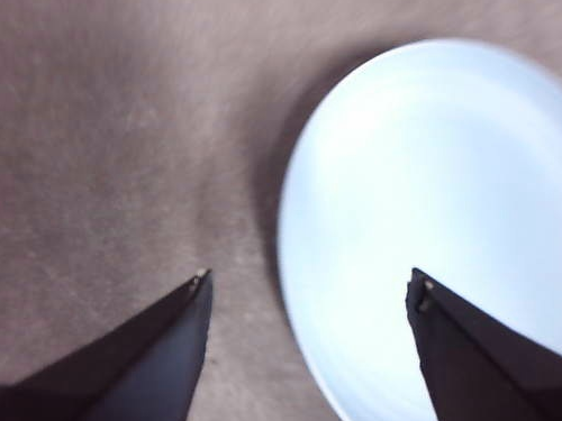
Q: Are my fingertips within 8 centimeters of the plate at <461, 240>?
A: No
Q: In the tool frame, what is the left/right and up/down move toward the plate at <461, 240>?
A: 7.5 centimeters right, 4.3 centimeters down
